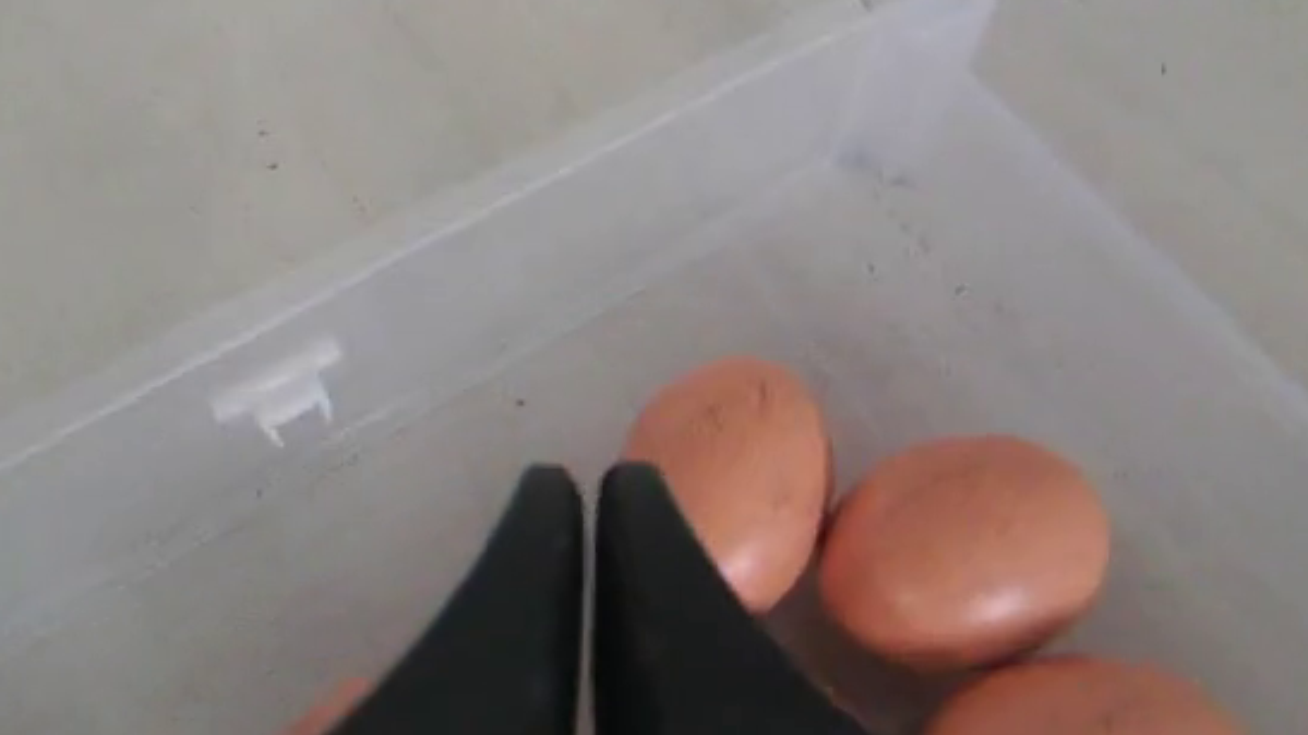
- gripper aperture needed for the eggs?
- Approximately 5.4 cm.
